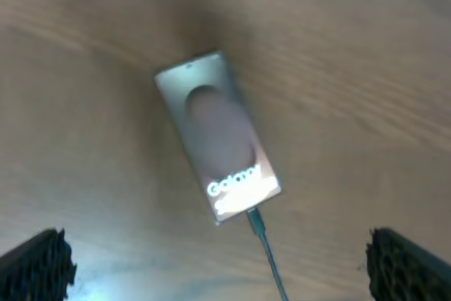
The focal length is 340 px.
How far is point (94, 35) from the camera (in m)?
0.338
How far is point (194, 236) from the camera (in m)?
0.324
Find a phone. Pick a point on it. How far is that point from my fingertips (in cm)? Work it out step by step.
Where the fingertips would meet: at (214, 249), depth ≈ 9.5 cm
Phone: at (198, 88), depth ≈ 34.2 cm
Forward = object depth − fingertip depth = 34.2 − 9.5 = 24.7 cm
Right of the fingertips ≈ -1.9 cm
Down from the fingertips ≈ -7.7 cm
Distance = √(forward² + right² + down²) = √(24.7² + (-1.9)² + (-7.7)²) = 25.9 cm
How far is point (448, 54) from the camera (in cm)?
44.3
